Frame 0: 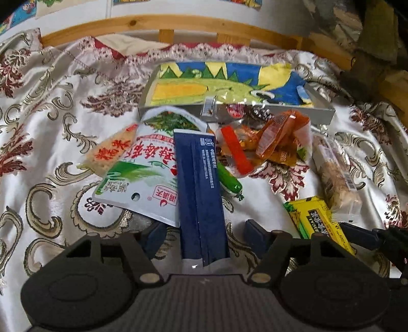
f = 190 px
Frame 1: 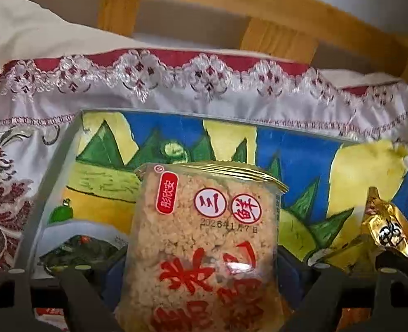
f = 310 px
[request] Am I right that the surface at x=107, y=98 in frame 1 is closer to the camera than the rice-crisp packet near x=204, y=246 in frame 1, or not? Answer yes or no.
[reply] no
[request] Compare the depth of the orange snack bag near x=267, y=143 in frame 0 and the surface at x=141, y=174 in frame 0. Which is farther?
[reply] orange snack bag near x=267, y=143 in frame 0
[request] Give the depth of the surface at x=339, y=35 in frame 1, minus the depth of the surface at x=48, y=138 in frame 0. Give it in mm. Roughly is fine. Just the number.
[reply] 207
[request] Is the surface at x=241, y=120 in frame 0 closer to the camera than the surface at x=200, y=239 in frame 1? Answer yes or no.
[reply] no
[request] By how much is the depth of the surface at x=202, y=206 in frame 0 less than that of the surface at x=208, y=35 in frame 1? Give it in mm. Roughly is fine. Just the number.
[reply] 223
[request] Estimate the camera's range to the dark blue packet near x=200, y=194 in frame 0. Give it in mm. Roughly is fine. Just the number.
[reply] 156
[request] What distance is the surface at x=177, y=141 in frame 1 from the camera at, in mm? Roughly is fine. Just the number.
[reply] 284
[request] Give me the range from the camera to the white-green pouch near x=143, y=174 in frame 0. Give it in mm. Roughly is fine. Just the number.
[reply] 159
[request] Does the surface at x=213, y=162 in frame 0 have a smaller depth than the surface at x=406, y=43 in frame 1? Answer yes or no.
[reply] yes
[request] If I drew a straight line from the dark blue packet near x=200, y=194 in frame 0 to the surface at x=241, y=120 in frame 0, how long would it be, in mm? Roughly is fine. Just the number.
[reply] 141
